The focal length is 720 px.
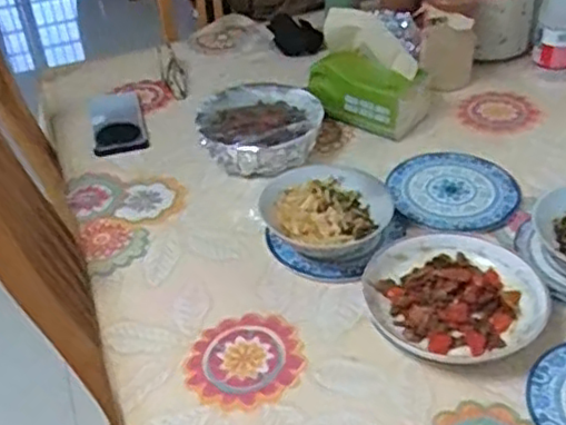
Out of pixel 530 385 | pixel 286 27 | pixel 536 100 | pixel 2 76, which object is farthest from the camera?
pixel 286 27

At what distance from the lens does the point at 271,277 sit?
2.692 ft

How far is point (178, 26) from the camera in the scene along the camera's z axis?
1.774m

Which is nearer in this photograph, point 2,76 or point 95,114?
point 2,76

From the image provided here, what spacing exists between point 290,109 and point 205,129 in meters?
0.131

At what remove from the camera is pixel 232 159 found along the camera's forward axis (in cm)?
96.3

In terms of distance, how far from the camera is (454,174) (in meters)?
0.956

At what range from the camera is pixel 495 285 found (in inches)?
29.80

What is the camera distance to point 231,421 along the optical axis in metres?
0.672

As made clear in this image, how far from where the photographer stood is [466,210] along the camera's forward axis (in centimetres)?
89.9

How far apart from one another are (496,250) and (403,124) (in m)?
0.299

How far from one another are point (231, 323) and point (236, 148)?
0.264 metres

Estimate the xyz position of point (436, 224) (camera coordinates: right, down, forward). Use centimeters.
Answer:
(18.9, 1.4, 88.6)

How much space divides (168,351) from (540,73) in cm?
76.8

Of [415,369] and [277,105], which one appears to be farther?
[277,105]

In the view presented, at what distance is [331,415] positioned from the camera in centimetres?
66.9

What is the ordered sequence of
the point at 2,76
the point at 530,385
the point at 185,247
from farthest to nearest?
1. the point at 2,76
2. the point at 185,247
3. the point at 530,385

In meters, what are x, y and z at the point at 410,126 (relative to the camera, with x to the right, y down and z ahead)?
(0.186, -0.126, 1.048)

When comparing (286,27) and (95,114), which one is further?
(286,27)

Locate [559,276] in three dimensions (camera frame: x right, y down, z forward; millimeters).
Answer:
(309, 71, 806)

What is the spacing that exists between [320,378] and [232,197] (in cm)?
31.8

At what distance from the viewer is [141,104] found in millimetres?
1156

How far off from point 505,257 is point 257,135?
36.3 cm
